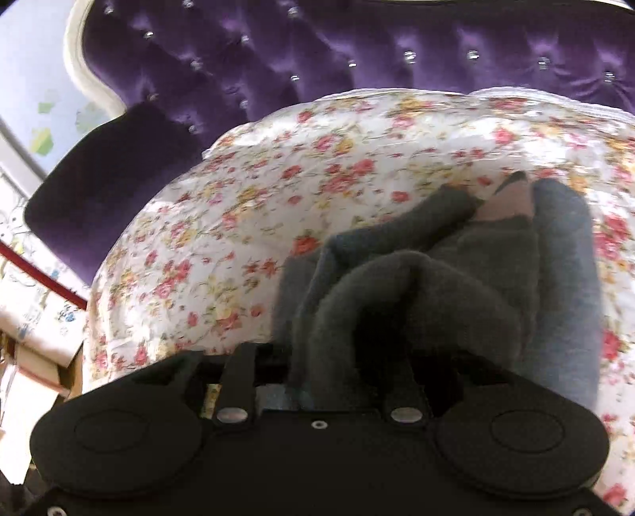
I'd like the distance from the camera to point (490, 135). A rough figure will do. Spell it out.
Twenty-three centimetres.

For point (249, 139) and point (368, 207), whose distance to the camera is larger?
Point (249, 139).

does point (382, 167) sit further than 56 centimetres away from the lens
Nope.

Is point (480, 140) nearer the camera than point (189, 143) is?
Yep.

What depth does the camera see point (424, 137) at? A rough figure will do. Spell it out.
Twenty-six centimetres.

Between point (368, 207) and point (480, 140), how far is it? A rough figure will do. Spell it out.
Thirteen centimetres.

